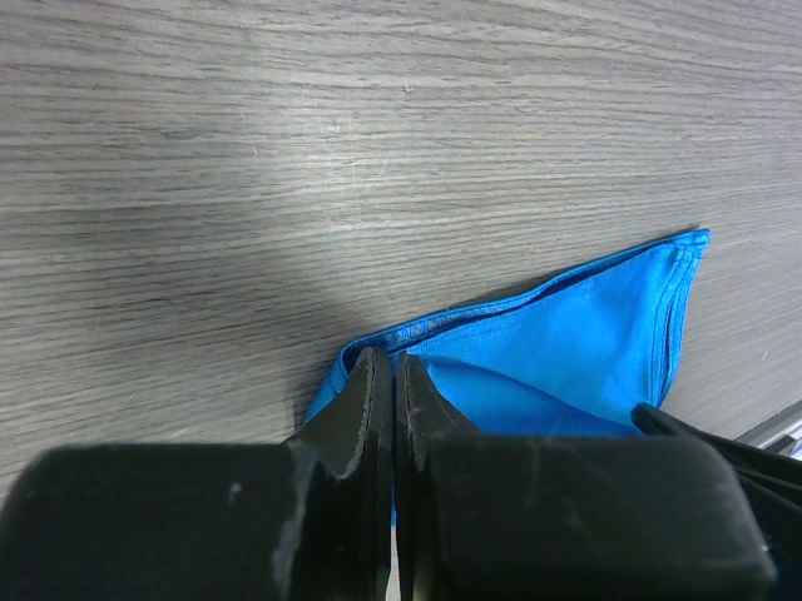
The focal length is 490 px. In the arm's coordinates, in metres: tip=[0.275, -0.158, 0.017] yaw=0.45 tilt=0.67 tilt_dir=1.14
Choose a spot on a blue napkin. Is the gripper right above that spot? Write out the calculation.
Blue napkin: at (560, 357)
Going straight down, the gripper lands at: (378, 352)
Error right in the image ≈ 0.088 m
Error up in the image ≈ -0.030 m
Image right, in the arm's axes = (cos(yaw), sin(yaw)) = (cos(0.45), sin(0.45)) = (0.900, 0.435)
Image up, in the arm's axes = (-sin(yaw), cos(yaw)) = (-0.435, 0.900)
Move = error right × image right + error up × image up = 0.088 × (0.900, 0.435) + (-0.030) × (-0.435, 0.900) = (0.092, 0.011) m
New position = tip + move = (0.275, -0.158) + (0.092, 0.011) = (0.367, -0.147) m
Distance to move = √(0.092² + 0.011²) = 0.093 m
Lined up (within 0.02 m)? 0.093 ≥ 0.02, so no
